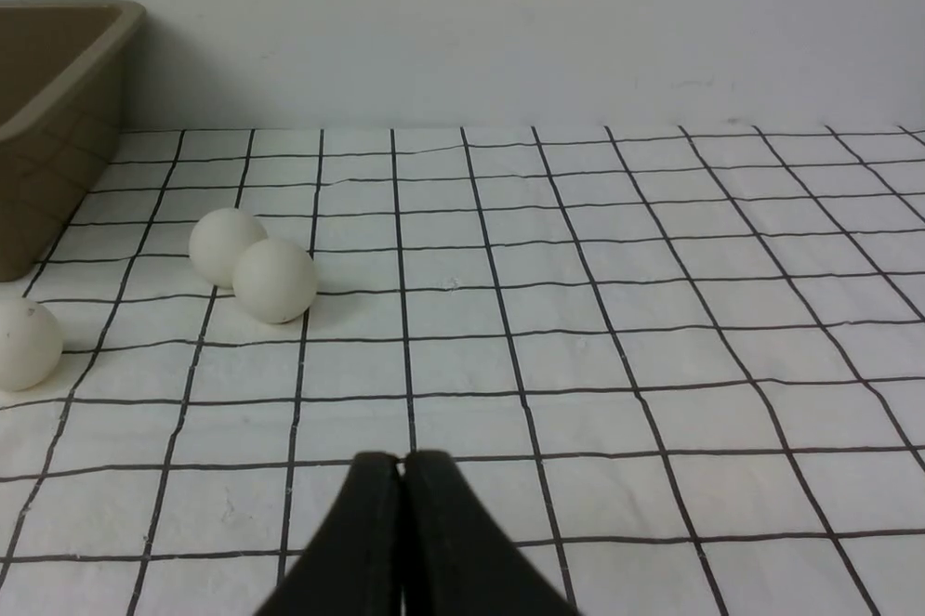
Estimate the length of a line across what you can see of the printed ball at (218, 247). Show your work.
True size ≈ 3.8 cm
Endpoints: (200, 274), (243, 212)
Apparent size = √((243 − 200)² + (274 − 212)²) = 75 px
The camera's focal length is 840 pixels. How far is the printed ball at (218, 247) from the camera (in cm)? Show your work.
Distance from the camera = focal length × true size ÷ apparent size = 840 × 3.8 ÷ 75 = 42.6 cm
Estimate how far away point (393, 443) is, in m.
0.339
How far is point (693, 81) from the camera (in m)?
0.566
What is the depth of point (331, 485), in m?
0.322
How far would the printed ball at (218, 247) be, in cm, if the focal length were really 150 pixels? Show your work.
Distance from the camera = focal length × true size ÷ apparent size = 150 × 3.8 ÷ 75 = 7.6 cm
